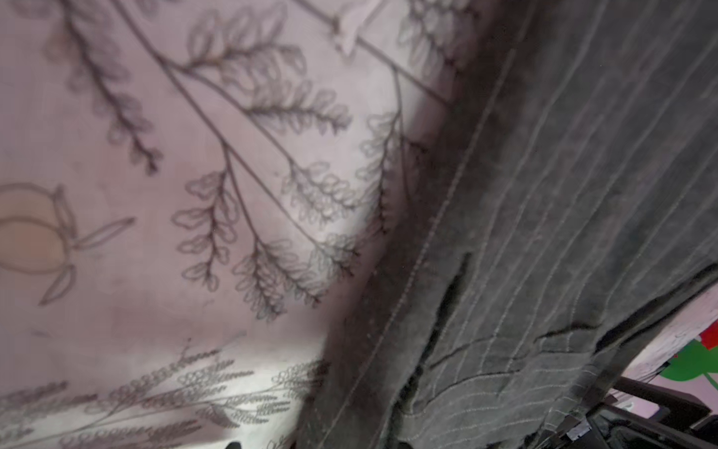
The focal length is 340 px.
(1) Depth check: which is nearer the camera, the spot at <682, 363> or the spot at <323, 369>? Reply in plain English.
Solution: For the spot at <682, 363> versus the spot at <323, 369>, closer to the camera is the spot at <323, 369>.
(2) Do you think the spot at <674, 302> or the spot at <434, 90> is closer to the camera? Reply in plain English.
Solution: Between the spot at <674, 302> and the spot at <434, 90>, the one more in the foreground is the spot at <434, 90>.
(3) Give me the range from the camera to the spot at <107, 374>. A rough figure will do. Reply in plain English.
Solution: Relative to the camera, the spot at <107, 374> sits at a depth of 6cm.
(4) Report the point-to-point distance between the spot at <205, 396> and the spot at <674, 302>. A rough figure will do. Reply in plain English.
Solution: In the real scene, the spot at <205, 396> and the spot at <674, 302> are separated by 20cm, point to point.
(5) Tell me the distance between the camera and the spot at <205, 396>. A rough figure will do. Reply in plain English.
Solution: Relative to the camera, the spot at <205, 396> sits at a depth of 7cm.
(6) For this image, determine the depth of the spot at <474, 448>. A rough figure will do. Reply in plain English.
Solution: The spot at <474, 448> is at a depth of 20cm.
